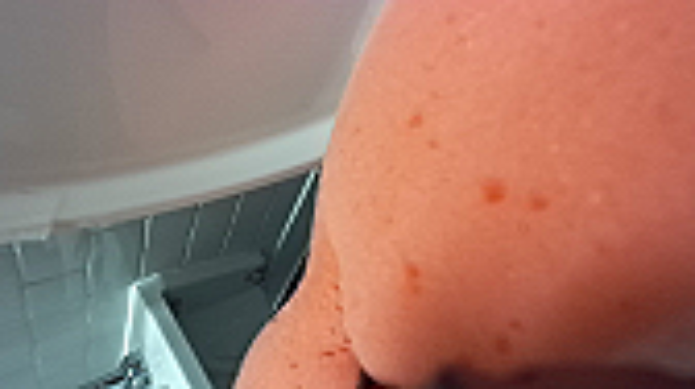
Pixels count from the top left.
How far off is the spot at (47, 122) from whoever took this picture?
13.4 centimeters
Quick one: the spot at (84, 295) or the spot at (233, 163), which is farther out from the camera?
the spot at (84, 295)
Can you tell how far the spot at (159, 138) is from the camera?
15.7 centimeters
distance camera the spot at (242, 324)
79.4 centimeters
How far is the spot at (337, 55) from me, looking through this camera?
16.7 centimeters
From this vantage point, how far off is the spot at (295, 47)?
15.8 centimeters
